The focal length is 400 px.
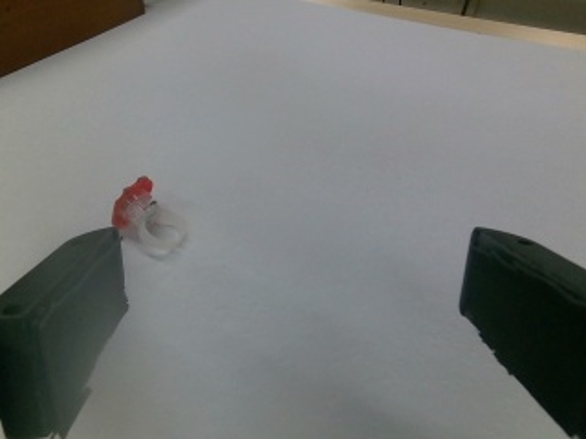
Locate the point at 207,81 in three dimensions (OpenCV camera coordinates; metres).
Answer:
(-0.061, -0.099, 0.279)

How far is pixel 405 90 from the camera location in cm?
27.3

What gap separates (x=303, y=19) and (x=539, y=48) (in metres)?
0.193

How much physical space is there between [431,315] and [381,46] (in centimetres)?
24.5

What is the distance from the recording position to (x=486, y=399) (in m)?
0.134

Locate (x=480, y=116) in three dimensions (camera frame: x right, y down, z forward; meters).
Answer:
(0.113, -0.063, 0.252)

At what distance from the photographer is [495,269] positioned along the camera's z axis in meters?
0.085

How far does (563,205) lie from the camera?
7.77 inches

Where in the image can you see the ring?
(147, 220)

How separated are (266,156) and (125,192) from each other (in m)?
0.081

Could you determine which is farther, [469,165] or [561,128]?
[561,128]

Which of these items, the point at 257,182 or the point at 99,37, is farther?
the point at 99,37

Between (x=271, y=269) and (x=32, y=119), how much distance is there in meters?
0.197

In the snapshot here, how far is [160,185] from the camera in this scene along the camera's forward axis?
7.89 inches

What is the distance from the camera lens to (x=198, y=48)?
1.049 feet

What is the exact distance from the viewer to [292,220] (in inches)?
7.32

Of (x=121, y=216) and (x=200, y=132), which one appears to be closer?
(x=121, y=216)

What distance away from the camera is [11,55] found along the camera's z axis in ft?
0.931
